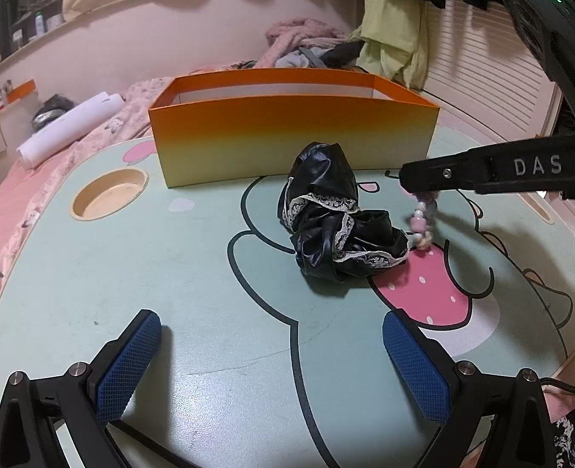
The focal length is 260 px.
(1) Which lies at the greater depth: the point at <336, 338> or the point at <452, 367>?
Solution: It's the point at <336, 338>.
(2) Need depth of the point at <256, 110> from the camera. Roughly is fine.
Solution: It's roughly 16 centimetres from the lens.
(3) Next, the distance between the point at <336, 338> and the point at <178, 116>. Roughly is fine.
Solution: roughly 16 centimetres
